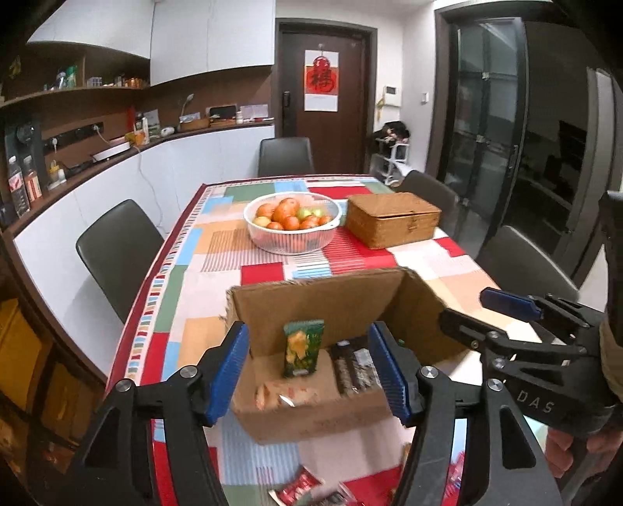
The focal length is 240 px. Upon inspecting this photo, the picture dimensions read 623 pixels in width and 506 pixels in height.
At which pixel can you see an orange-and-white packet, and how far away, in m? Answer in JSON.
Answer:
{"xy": [280, 395], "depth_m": 0.290}

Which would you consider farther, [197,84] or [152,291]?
[197,84]

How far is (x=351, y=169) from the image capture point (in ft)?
8.00

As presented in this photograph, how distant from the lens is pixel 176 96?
147.8 cm

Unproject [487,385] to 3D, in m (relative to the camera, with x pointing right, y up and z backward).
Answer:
(0.060, -0.041, -0.056)

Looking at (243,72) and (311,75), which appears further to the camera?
(311,75)

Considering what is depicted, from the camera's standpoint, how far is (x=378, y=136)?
1.99 meters

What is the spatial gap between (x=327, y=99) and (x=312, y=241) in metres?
2.10

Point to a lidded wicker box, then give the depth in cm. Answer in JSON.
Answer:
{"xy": [393, 221], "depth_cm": 56.4}

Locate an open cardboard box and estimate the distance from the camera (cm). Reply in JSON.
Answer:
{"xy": [311, 299], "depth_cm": 28.9}

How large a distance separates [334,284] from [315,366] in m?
0.12

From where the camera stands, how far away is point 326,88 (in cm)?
186.3

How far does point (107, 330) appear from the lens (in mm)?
773

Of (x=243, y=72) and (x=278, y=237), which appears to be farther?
(x=243, y=72)

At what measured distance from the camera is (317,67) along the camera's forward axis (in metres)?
1.71

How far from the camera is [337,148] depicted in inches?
89.53

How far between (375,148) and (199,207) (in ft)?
6.36

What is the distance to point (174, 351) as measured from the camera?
1.126ft

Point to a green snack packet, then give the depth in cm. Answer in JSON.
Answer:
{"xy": [303, 348], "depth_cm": 27.8}

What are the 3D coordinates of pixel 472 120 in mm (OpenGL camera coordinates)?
(1170, 1028, -1174)

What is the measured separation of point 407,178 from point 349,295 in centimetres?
88.0
